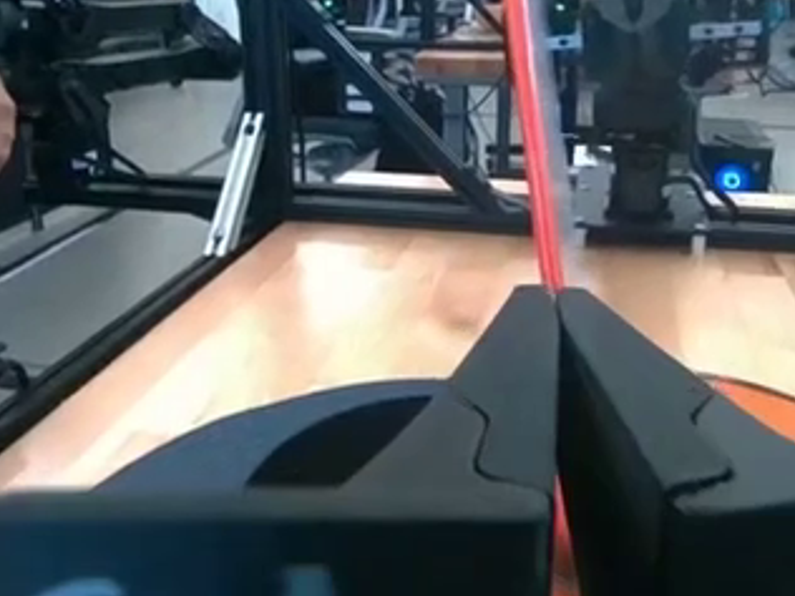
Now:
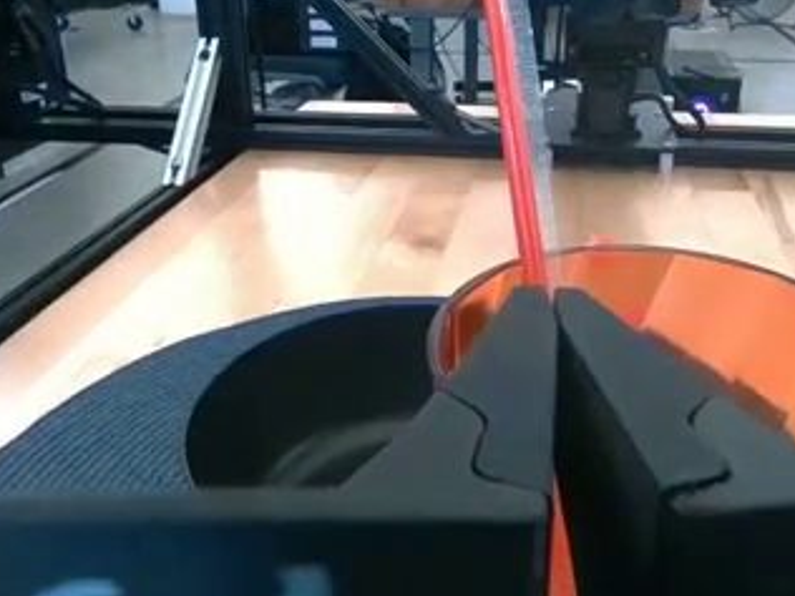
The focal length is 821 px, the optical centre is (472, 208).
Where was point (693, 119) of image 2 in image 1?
[725, 202]
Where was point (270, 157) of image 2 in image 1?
[308, 229]
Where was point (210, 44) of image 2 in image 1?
[254, 118]
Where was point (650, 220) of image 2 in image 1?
[682, 303]
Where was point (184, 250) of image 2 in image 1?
[224, 322]
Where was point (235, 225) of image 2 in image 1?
[273, 298]
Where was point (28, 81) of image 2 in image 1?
[78, 150]
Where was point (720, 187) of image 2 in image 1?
[752, 271]
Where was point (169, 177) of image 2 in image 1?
[211, 247]
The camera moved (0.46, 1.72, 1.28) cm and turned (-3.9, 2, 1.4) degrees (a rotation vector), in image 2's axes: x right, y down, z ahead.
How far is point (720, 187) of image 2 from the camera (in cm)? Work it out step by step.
Match in image 1: (752, 271)
Lens distortion: small
With the camera's turn undone = (752, 271) rotated by (3.9, -2, -1.4) degrees = (720, 208)
Parallax in y = 208 - 187 = 21 px
Pixels from centre = 208 - 208 = 0 px
Depth = (focal length × move down - pixels from centre × move ahead) / parallax = (821 × 1.72 - 0 × 1.28) / 21 = (1412.12 - 0) / 21 = 1412.12 / 21 = 67.2 cm
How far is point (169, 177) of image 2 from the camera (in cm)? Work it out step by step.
Match in image 1: (211, 247)
Lens distortion: small
With the camera's turn undone = (211, 247) rotated by (3.9, -2, -1.4) degrees = (180, 198)
Parallax in y = 198 - 177 = 21 px
Pixels from centre = 198 - 208 = -10 px
Depth = (focal length × move down - pixels from centre × move ahead) / parallax = (821 × 1.72 - (-10) × 1.28) / 21 = (1412.12 - (-12.8)) / 21 = 1424.92 / 21 = 67.9 cm
